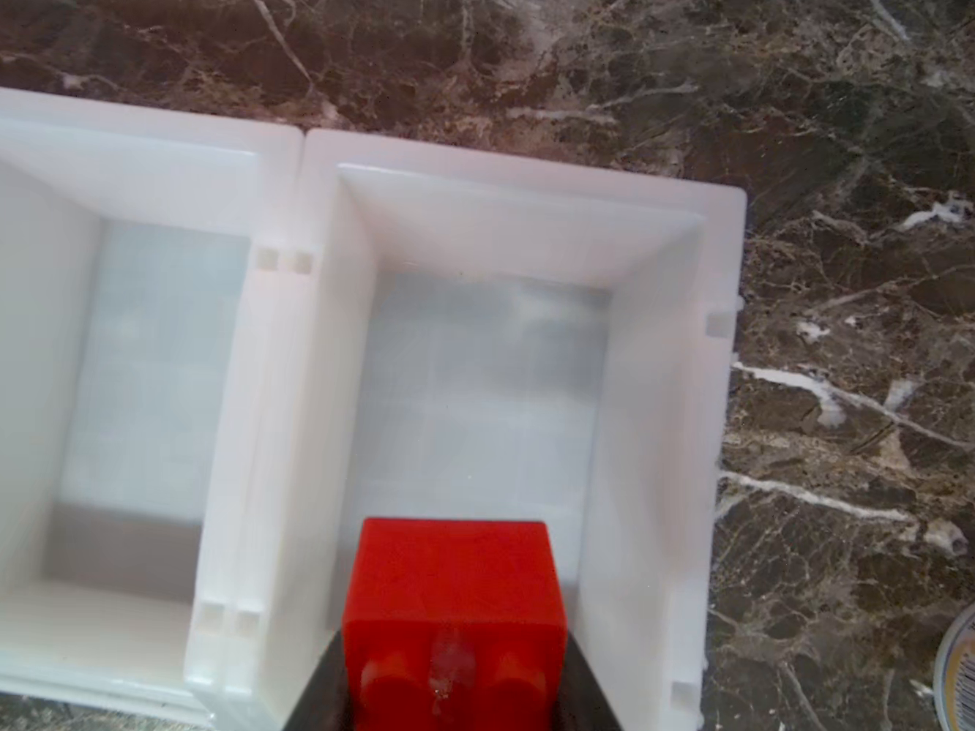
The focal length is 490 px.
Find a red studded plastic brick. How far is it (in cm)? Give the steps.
Location: (453, 609)
Edges: (345, 656), (563, 656)
Apparent size = 563 - 345 = 218 px
True size ≈ 3.0 cm
Distance from the camera = focal length * true size / apparent size = 490 * 3.0 / 218 = 6.7 cm
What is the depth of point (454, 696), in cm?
6.8
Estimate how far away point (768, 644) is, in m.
0.198
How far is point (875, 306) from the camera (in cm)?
20.5
